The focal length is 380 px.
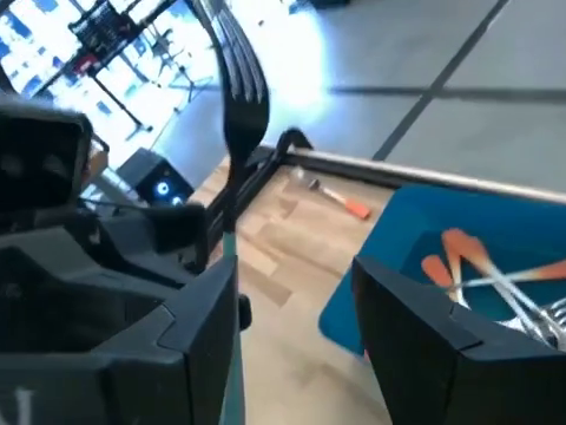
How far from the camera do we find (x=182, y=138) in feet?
11.31

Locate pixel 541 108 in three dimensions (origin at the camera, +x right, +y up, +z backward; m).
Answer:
(1.040, 0.420, -1.570)

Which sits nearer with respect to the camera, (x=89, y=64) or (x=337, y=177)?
(x=337, y=177)

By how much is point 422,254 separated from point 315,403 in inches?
7.72

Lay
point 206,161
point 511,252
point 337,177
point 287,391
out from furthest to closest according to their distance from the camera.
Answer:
point 206,161
point 337,177
point 287,391
point 511,252

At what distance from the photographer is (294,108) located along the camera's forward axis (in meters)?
2.75

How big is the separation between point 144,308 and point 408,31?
112.60 inches

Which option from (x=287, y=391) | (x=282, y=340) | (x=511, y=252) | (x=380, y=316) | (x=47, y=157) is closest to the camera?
(x=380, y=316)

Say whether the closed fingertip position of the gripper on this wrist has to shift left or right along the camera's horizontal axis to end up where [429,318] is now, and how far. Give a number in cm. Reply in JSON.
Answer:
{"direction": "right", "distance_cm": 2.1}

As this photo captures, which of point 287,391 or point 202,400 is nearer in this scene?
point 202,400

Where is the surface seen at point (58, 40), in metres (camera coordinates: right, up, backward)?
(-2.051, 1.567, -3.401)

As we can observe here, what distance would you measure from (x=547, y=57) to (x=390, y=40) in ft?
3.57

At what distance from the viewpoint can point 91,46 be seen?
3.51 m

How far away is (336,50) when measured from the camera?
2980 millimetres

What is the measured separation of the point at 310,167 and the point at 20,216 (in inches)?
20.49

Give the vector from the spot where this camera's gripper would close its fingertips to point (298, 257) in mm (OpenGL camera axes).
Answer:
(15, -45, -426)

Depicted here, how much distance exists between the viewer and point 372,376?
382 millimetres

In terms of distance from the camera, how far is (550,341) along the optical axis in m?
0.32

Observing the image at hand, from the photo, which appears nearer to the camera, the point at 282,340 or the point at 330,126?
the point at 282,340

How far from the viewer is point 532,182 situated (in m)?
1.38

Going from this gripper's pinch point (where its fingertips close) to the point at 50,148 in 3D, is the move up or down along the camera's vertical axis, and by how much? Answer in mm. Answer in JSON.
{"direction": "up", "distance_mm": 46}

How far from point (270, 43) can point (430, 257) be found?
3950 millimetres

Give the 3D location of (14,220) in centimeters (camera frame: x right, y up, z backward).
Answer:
(-11.4, -0.3, -15.8)

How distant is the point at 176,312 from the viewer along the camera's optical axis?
70 millimetres

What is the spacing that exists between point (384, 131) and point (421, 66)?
52.4cm

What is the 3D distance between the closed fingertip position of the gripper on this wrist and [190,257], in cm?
12.5

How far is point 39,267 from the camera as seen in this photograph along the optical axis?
123mm
